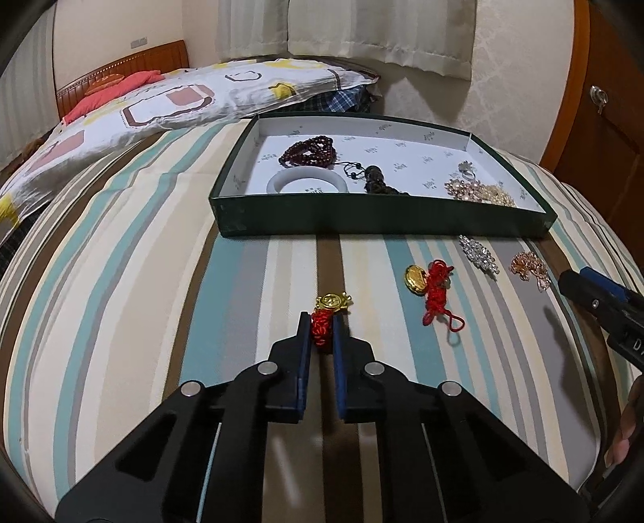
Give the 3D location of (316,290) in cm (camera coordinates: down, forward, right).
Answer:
(1.8, 14.6, -0.3)

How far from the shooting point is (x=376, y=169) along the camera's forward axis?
8.70 inches

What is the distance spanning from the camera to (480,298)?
5.75 inches

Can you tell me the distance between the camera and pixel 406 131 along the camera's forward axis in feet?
1.028

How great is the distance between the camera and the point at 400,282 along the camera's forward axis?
0.503 ft

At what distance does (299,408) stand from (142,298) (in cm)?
13.3

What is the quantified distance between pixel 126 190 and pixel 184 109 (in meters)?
0.407

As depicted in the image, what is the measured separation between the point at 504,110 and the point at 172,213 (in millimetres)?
974

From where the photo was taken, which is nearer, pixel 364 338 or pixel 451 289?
pixel 364 338

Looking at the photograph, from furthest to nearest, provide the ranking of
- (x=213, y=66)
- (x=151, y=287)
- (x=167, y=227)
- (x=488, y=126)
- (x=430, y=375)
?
(x=213, y=66) > (x=488, y=126) > (x=167, y=227) > (x=151, y=287) > (x=430, y=375)

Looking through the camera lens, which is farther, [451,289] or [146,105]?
[146,105]

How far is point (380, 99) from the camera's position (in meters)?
0.882

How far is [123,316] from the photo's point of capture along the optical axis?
0.121 m

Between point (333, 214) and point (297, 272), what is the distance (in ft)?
0.149

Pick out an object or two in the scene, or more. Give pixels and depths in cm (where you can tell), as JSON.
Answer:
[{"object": "small gold charm", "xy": [333, 302], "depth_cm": 13.6}, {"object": "dark bead bracelet", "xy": [312, 151]}, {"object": "patterned quilt", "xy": [161, 105], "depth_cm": 45.5}, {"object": "crystal brooch", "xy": [479, 254], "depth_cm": 17.1}, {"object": "white bangle", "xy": [306, 183]}, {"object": "green box", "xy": [378, 219], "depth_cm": 17.0}]

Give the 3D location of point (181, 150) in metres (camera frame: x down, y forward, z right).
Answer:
(-0.155, 0.287, -0.200)

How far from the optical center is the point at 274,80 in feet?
2.054

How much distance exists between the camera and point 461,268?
16.4 cm
